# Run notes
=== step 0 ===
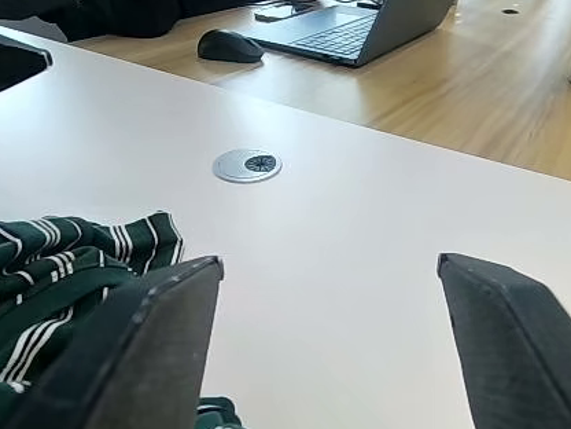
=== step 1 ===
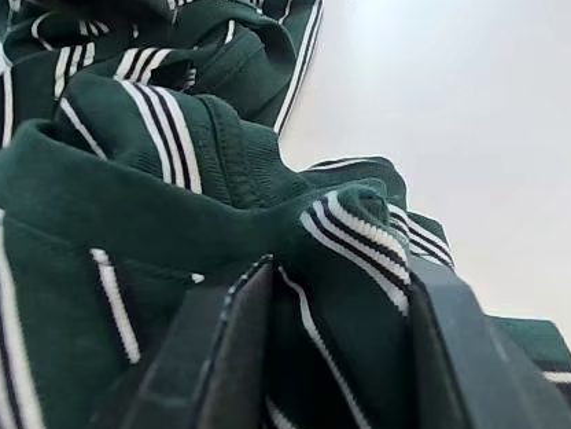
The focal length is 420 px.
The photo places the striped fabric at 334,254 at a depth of 8.8 cm.
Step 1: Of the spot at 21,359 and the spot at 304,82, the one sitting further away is the spot at 304,82.
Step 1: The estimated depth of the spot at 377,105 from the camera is 18.2 cm.
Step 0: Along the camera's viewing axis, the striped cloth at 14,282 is 22.1 cm out.
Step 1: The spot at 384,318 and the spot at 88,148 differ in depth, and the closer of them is the spot at 384,318.
